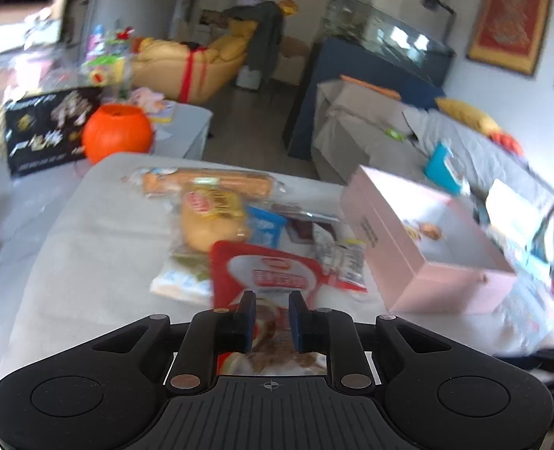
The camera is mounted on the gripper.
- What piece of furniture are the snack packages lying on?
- On a white table
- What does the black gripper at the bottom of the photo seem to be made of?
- Black plastic
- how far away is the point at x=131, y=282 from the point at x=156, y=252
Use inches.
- 1.7 inches
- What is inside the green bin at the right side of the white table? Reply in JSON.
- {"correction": "The bin at the right side of the table is pink, not green.", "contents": "a small brownish item"}
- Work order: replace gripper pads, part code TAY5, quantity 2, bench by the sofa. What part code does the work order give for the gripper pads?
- The part code for the gripper pads is TAY5.
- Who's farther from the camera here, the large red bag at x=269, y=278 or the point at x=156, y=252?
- the point at x=156, y=252
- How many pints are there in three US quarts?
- There are six US pints in three US quarts.
